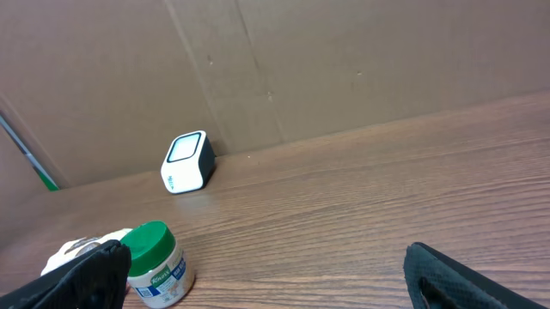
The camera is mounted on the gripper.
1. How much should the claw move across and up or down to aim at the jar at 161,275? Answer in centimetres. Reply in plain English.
12.4 cm left and 18.0 cm down should do it.
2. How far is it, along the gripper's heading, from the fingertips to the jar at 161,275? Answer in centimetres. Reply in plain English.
15.0 cm from the fingertips.
